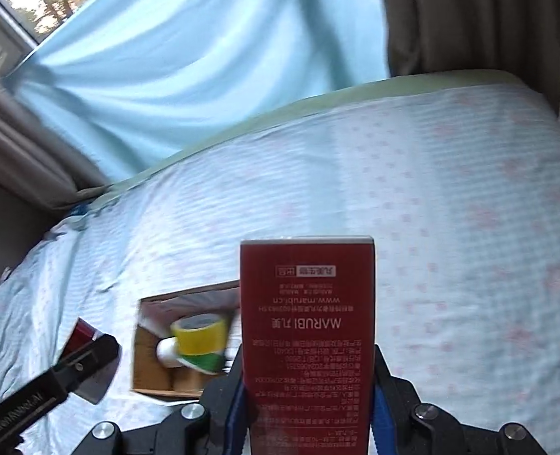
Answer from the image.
Point to the tall dark-red carton. It may not be in the frame, in which case answer not visible. Answer: (309, 359)
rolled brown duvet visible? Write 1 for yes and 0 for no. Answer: 0
Determine whether the spot at (249, 193) is positioned farther from the camera than the spot at (479, 359). Write 1 for yes and 0 for no. Answer: 1
If I'm looking through this camera, how far away is the light blue curtain at pixel (187, 45)? Roughly is fine. Tell me briefly. It may not be in the frame, in which case answer not visible. Answer: Close to 32 inches.
Distance of the spot at (133, 114) from the lens? Roughly is fine. Tell me briefly. Answer: It's roughly 40 inches from the lens.
